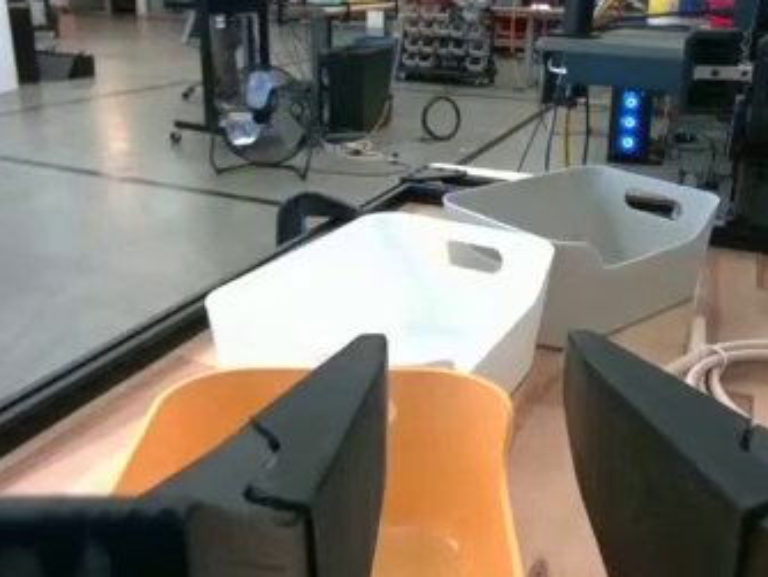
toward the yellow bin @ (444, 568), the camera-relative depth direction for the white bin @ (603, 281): closer
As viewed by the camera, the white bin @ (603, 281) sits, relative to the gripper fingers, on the right.
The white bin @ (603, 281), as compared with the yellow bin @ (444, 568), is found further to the right in the image.
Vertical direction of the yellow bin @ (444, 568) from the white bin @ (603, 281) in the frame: down
